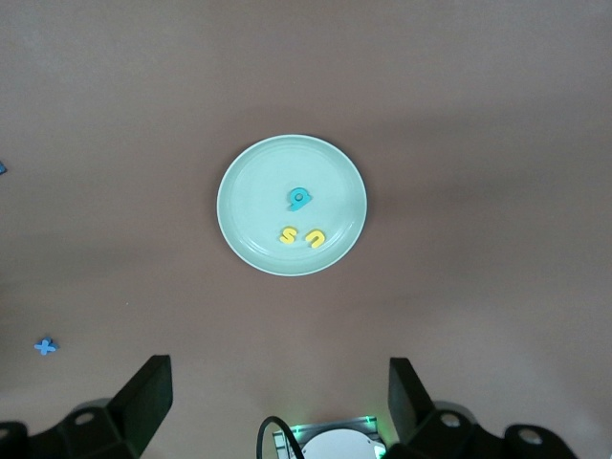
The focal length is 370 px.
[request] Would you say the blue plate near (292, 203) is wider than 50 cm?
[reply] no
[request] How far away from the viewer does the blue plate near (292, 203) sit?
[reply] Maybe 508 mm.
